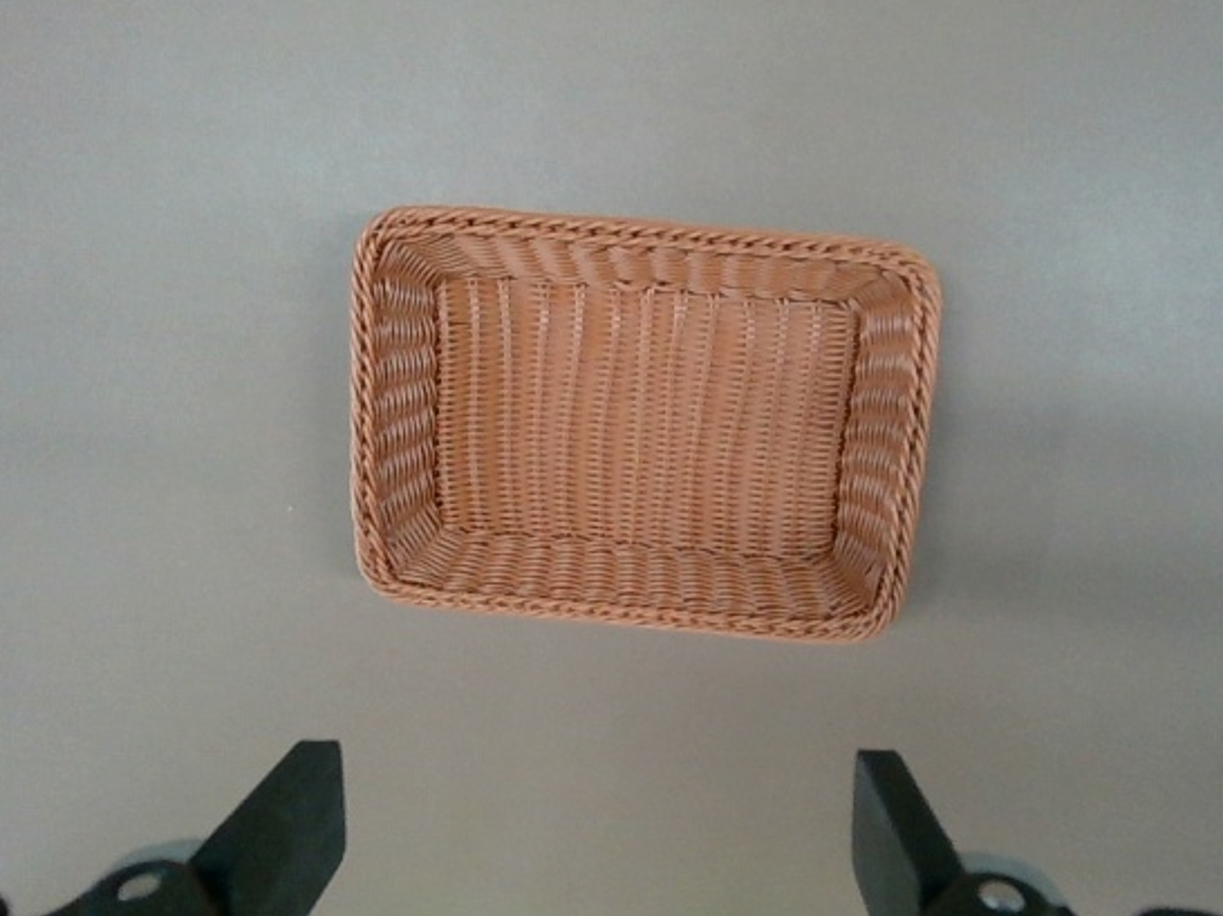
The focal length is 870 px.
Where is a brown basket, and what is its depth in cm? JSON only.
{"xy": [626, 419], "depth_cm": 58.3}
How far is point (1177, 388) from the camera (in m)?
0.569
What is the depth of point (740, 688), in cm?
62.3
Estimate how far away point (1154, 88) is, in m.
0.532
